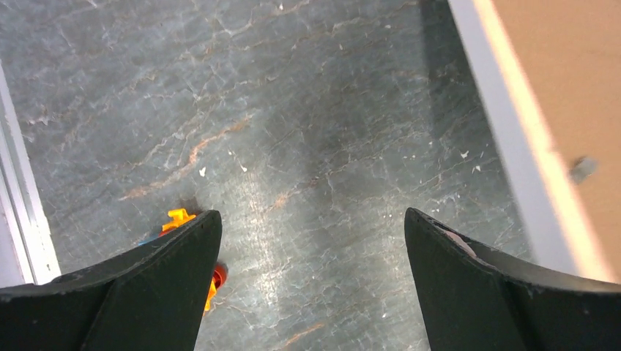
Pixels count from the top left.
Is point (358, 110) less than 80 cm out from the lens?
yes

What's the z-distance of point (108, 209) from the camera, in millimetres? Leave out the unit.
362

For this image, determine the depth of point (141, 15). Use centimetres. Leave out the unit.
33.9

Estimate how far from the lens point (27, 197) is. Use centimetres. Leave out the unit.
35.3

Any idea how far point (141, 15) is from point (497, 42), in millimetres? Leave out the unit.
346

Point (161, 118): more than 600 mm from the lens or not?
no

